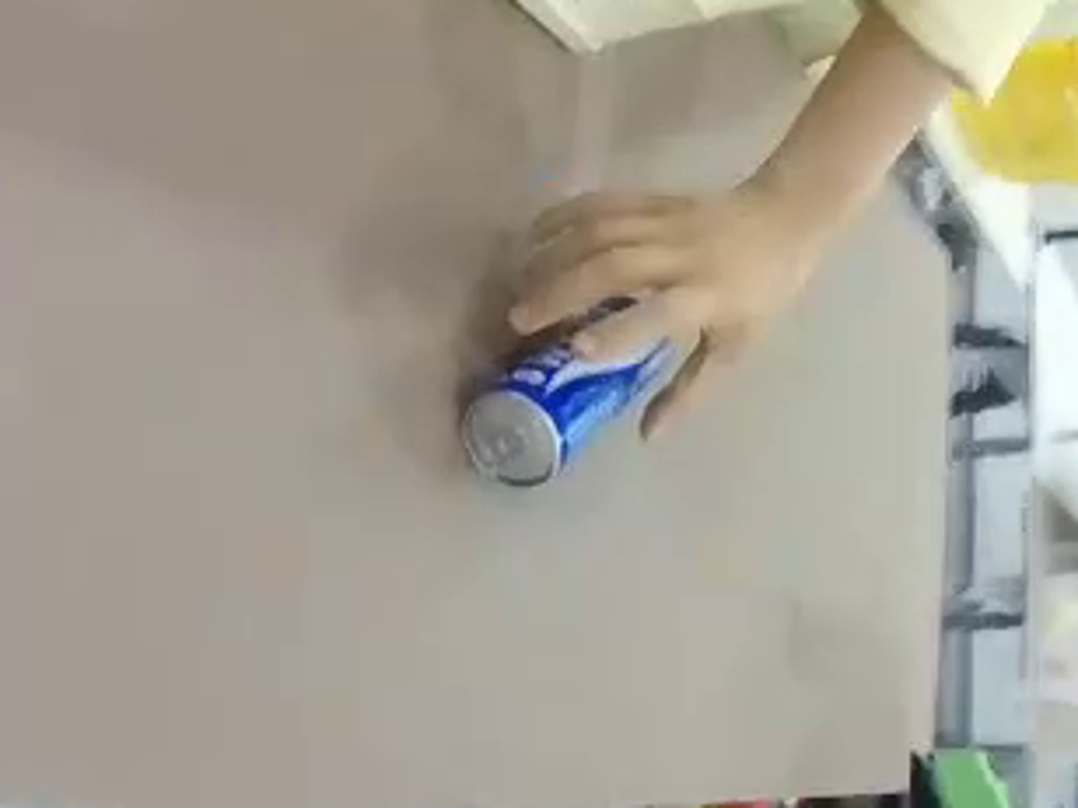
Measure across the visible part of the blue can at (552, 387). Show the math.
Physical span ≈ 4.7 cm
Edge pixels: (526, 359), (596, 433)
Span in pixels = √((596 - 526)² + (433 - 359)²) = 102 px
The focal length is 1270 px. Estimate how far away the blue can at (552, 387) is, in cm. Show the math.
Distance = focal length × physical span / span in pixels = 1270 × 4.7 / 102 = 58.5 cm
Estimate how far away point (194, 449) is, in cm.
45.3
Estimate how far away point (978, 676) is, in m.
3.23
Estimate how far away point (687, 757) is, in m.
0.78
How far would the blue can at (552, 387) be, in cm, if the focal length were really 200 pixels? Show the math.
Distance = focal length × physical span / span in pixels = 200 × 4.7 / 102 = 9.2 cm
